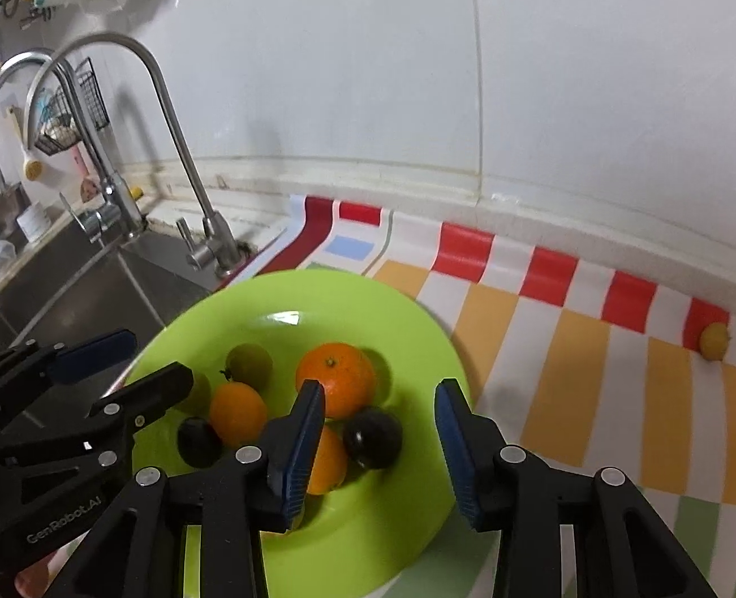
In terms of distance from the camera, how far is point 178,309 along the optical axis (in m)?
0.312

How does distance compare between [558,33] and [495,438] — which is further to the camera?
[558,33]

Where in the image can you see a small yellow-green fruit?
(713,339)

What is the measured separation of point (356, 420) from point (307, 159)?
0.258 meters

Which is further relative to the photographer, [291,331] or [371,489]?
[291,331]

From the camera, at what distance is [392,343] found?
0.202 metres

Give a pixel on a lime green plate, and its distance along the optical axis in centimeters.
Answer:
[392,303], 21.7 centimeters

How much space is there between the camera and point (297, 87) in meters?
0.264

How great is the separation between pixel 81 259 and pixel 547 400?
2.231 ft

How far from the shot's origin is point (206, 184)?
0.411m

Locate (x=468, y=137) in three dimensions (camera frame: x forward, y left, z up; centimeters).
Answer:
(22.6, -7.2, 11.7)

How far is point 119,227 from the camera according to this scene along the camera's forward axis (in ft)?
1.450

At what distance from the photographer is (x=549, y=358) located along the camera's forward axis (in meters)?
0.192

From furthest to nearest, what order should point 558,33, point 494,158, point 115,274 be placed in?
point 115,274 → point 494,158 → point 558,33

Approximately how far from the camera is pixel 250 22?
0.229 metres

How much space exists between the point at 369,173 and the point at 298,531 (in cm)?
27.2

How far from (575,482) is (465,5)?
0.248m

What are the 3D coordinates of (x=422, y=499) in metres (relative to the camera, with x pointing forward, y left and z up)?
(0.133, -0.023, -0.088)

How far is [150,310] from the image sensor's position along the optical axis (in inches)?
12.61
